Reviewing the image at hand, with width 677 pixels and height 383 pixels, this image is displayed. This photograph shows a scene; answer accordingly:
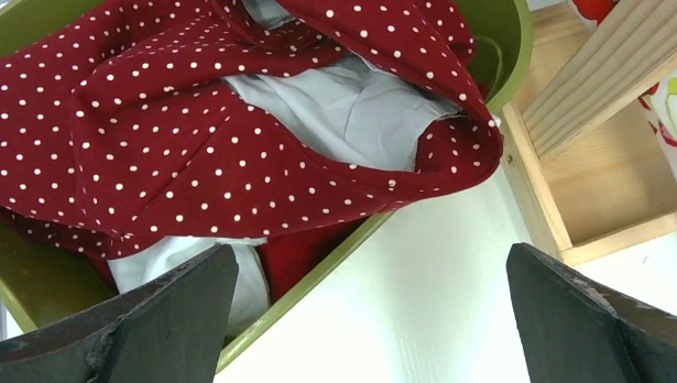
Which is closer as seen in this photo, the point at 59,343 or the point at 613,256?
the point at 59,343

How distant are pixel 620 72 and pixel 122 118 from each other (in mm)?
278

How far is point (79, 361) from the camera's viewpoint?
74 mm

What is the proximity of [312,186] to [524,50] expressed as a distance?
185 millimetres

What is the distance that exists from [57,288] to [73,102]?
0.510 ft

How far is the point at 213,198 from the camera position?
23.6 centimetres

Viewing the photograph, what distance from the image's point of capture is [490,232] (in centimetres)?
44.5

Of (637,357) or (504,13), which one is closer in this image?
(637,357)

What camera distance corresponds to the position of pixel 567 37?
45.0 centimetres

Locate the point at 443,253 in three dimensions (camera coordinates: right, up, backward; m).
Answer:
(0.099, -0.059, -0.444)

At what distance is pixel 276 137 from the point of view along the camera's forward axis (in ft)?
0.737

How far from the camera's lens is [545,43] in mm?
455

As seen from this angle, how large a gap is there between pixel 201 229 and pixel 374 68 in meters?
0.117

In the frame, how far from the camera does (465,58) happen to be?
300 mm

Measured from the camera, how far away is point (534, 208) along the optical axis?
0.414m

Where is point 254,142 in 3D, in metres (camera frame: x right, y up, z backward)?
(-0.039, 0.023, -0.231)

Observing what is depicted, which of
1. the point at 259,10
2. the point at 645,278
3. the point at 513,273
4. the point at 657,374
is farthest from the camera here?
the point at 645,278

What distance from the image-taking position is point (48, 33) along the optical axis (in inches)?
13.93

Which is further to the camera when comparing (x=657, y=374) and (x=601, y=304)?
(x=601, y=304)

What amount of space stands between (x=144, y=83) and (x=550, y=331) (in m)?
0.218

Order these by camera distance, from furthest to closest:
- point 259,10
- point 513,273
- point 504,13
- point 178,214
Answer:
point 504,13 → point 259,10 → point 178,214 → point 513,273

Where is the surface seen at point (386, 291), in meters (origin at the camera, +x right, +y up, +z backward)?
(0.046, -0.092, -0.440)

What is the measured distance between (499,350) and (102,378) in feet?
1.331
